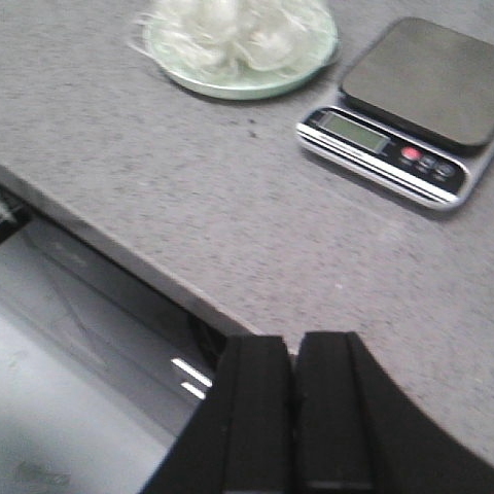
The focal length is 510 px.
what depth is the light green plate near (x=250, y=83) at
453 mm
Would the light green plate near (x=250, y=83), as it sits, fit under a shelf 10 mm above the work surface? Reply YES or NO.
NO
